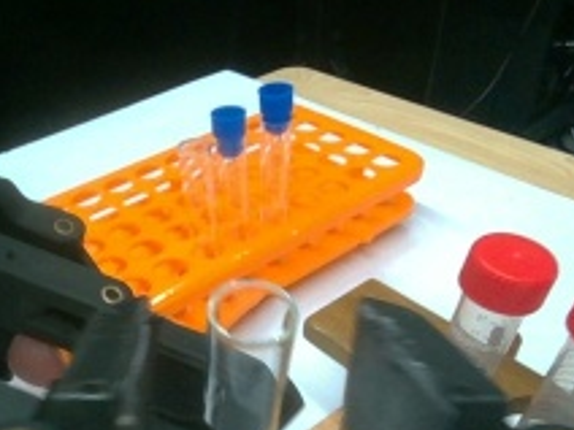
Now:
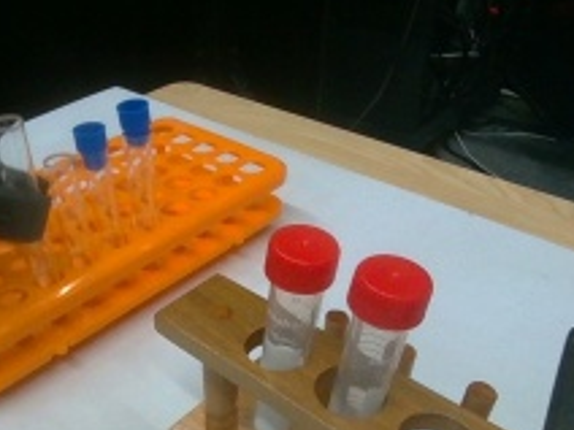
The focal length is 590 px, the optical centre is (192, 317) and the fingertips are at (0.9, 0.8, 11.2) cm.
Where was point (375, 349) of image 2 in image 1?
[570, 380]
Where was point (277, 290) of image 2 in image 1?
[469, 306]
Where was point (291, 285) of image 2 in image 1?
[489, 302]
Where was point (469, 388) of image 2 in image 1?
out of view
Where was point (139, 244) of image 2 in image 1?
[265, 237]
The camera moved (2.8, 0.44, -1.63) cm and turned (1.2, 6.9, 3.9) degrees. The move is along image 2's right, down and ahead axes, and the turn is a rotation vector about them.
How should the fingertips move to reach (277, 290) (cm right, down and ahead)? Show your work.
Same point in image 1: (469, 306)
Lens distortion: small
With the camera's turn undone = (469, 306) rotated by (-1.2, -6.9, -3.9) degrees = (386, 303)
Shift in x = 386 - 277 = 109 px
Pixels from centre = 386 - 192 = 194 px
Depth = (focal length · move right - pixels from centre · move ahead) / shift = (590 · 2.8 - 194 · (-1.63)) / 109 = (1652 - (-316.22)) / 109 = 1968.22 / 109 = 18.1 cm
Right of the camera = (x - centre x) · depth / focal length = (277 - 192) · 18.1 / 590 = 2.6 cm
Down from the camera = (y - centre y) · depth / focal length = (290 - 317) · 18.1 / 590 = -0.8 cm
Offset = (right, down, depth) - fingertips = (2.6, -0.8, 18.1) - (0.9, 0.8, 11.2) = (1.7, -1.6, 6.9) cm
Would closing now pinch that exact spot? no
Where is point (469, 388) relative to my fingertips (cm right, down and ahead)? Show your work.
Same point in image 1: out of view, so can't triangulate
Depth by eye ≈ 19.9 cm
Right of the camera = (x - centre x) · depth / focal length = (469 - 192) · 19.9 / 590 = 9.3 cm
Down from the camera = (y - centre y) · depth / focal length = (388 - 317) · 19.9 / 590 = 2.4 cm
Offset = (right, down, depth) - fingertips = (9.3, 2.4, 19.9) - (0.9, 0.8, 11.2) = (8.4, 1.6, 8.7) cm
Would closing now pinch that exact spot? no
